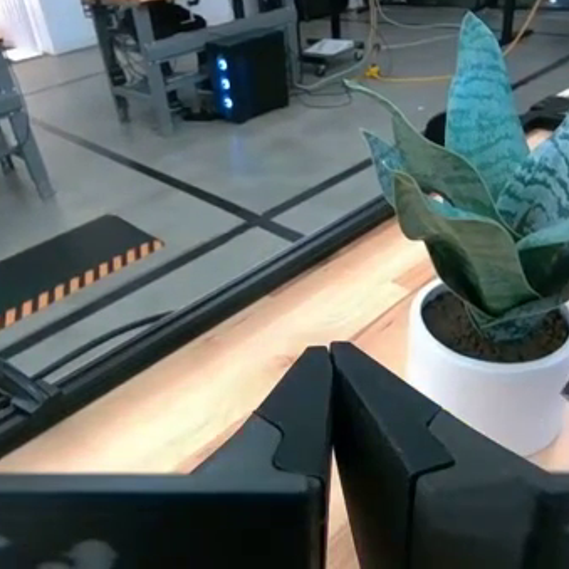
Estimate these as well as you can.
If the end effector wanted to touch the white pot @ x=502, y=395, how should it shift along each of its own axes?
(a) right 11 centimetres, then up 11 centimetres, then forward 16 centimetres (b) left 11 centimetres, then up 11 centimetres, then forward 16 centimetres (c) right 11 centimetres, then down 11 centimetres, then forward 16 centimetres (d) left 11 centimetres, then down 11 centimetres, then forward 16 centimetres
c

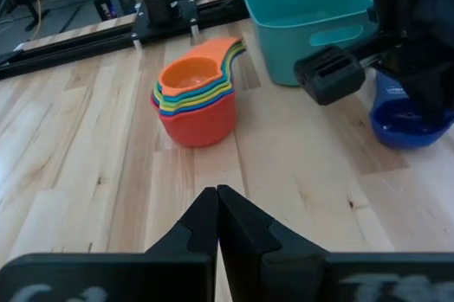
If the end effector wanted to touch the teal basket @ x=285, y=10, how should it shift along each of its own axes?
(a) left 14 centimetres, then up 11 centimetres, then forward 38 centimetres (b) right 14 centimetres, then up 11 centimetres, then forward 38 centimetres (c) right 14 centimetres, then down 11 centimetres, then forward 38 centimetres (d) left 14 centimetres, then down 11 centimetres, then forward 38 centimetres
b

